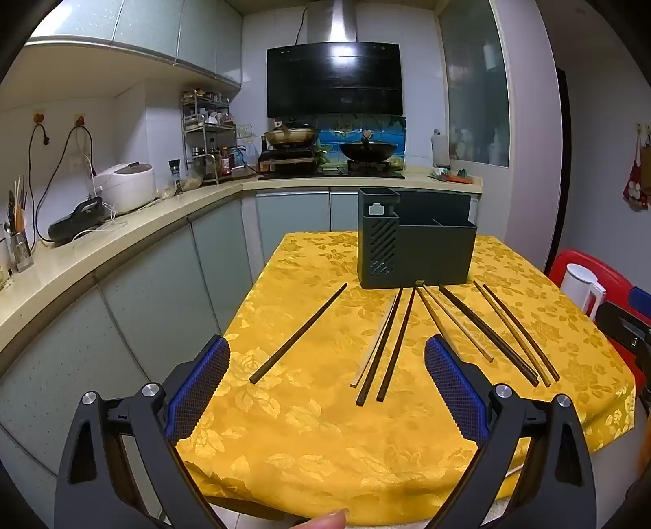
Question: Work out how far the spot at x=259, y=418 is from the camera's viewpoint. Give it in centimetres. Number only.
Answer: 21.2

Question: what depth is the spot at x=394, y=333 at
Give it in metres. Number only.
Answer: 0.323

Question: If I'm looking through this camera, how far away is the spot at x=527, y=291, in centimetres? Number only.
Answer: 38.3

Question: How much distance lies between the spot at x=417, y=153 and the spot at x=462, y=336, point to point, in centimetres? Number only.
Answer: 152.5

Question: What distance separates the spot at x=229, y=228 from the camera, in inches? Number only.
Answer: 42.6

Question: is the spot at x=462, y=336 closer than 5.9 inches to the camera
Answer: nope

